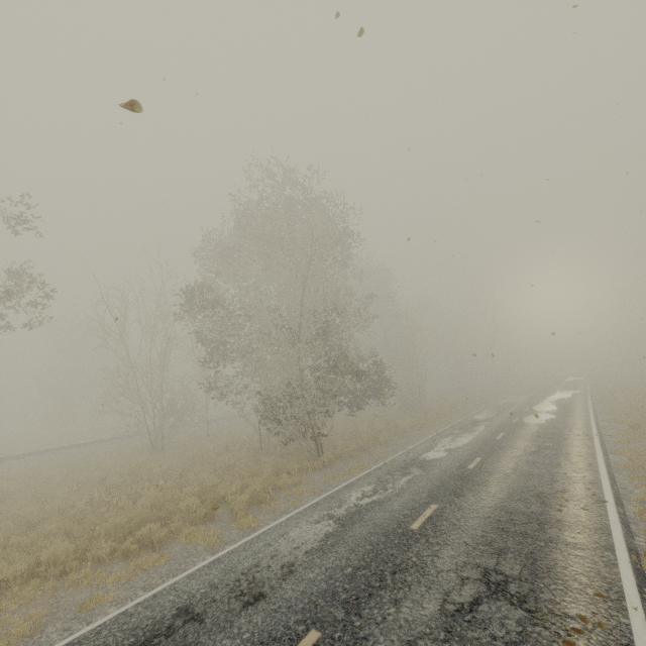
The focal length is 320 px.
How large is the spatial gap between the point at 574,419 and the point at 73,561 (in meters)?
22.8

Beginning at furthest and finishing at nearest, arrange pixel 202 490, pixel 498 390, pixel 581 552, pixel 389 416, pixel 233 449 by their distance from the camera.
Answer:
pixel 498 390, pixel 389 416, pixel 233 449, pixel 202 490, pixel 581 552

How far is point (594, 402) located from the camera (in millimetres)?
24922

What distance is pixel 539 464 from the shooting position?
11008 mm

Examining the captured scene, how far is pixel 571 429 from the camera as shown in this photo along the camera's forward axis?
15.8 meters

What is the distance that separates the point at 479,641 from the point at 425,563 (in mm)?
1810

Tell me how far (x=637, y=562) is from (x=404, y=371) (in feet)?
88.8

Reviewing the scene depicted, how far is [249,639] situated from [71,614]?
4.11m

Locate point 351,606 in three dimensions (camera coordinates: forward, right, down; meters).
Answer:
(5.08, 0.45, 4.45)

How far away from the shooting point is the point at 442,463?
12.2 metres

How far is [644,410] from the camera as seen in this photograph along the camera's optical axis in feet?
59.1

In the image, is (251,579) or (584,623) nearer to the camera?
(584,623)

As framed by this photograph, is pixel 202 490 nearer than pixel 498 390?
Yes

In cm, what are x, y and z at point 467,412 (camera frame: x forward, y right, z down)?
(2725, 1222, 754)

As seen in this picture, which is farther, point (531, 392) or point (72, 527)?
point (531, 392)

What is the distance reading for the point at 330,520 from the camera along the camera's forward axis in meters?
8.42

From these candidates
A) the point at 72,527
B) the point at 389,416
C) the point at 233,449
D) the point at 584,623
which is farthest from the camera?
the point at 389,416

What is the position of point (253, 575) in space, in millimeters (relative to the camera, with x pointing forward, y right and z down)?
(6277, -1344, 4914)

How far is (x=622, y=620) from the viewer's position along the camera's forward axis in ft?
14.5

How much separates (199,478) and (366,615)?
11875 millimetres

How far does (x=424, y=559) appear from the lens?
20.1 ft
